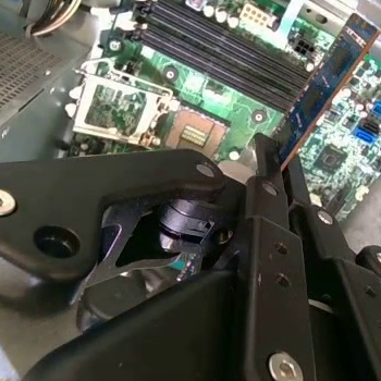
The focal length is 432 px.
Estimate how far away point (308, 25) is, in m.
0.308
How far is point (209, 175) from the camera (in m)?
0.116
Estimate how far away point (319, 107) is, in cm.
13.8
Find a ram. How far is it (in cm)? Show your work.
Pixel: (330, 93)
Edge pixels: (278, 157), (366, 22)
Span in pixels = sqrt((366 - 278)^2 + (157 - 22)^2) = 161 px
Actual span ≈ 5.1 cm
Depth = focal length * actual span / span in pixels = 432 * 5.1 / 161 = 13.7 cm
